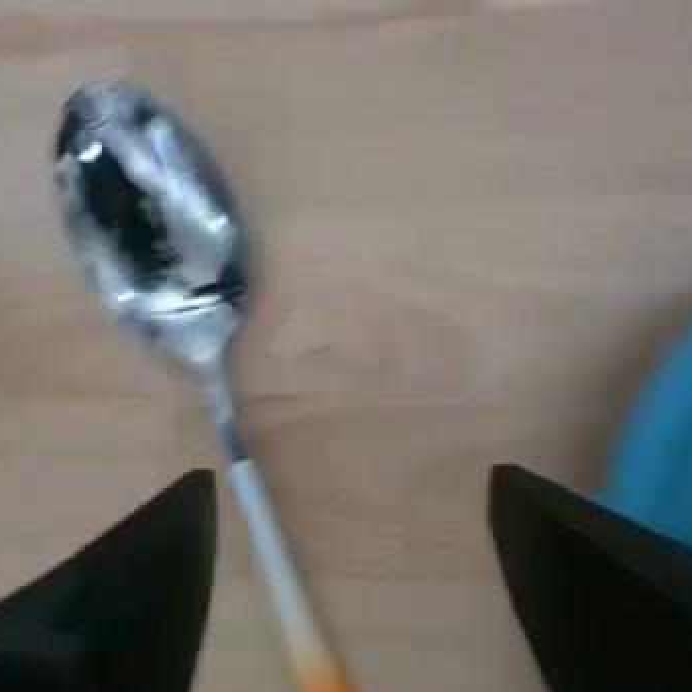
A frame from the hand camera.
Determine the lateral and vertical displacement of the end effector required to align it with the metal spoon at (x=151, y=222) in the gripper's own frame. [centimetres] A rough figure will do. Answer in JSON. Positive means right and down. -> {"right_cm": -4, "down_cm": -3}
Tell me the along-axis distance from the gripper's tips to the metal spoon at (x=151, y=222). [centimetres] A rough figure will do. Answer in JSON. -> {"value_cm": 7}
